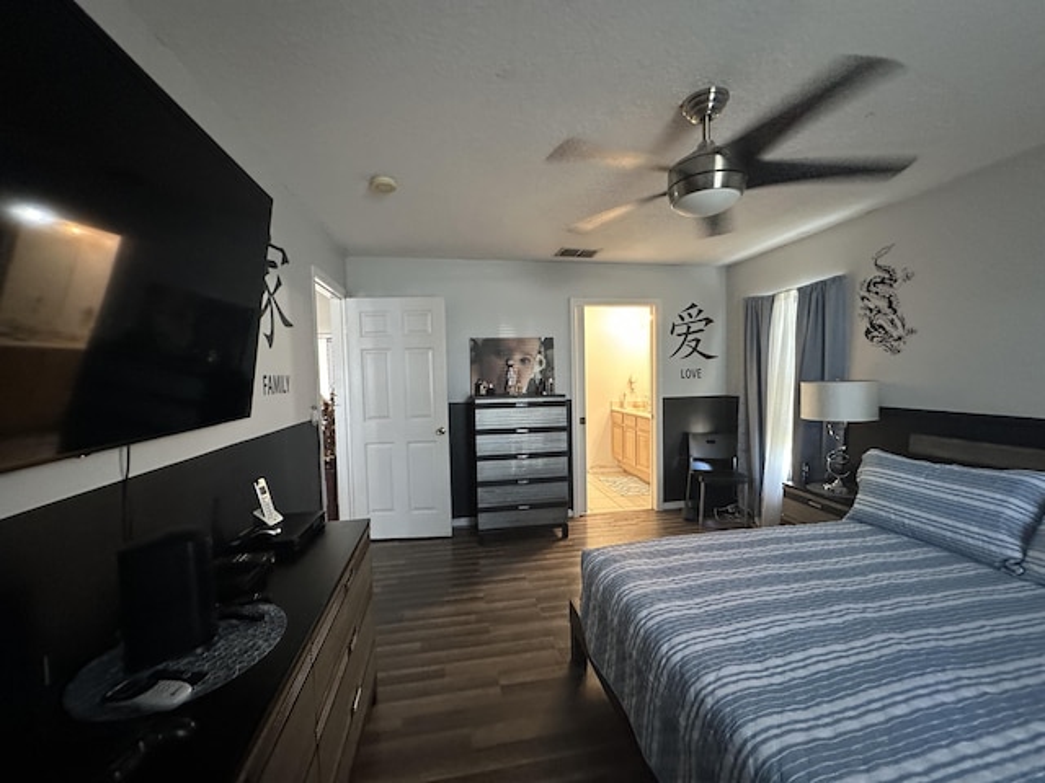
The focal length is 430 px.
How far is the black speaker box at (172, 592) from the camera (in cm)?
94.1
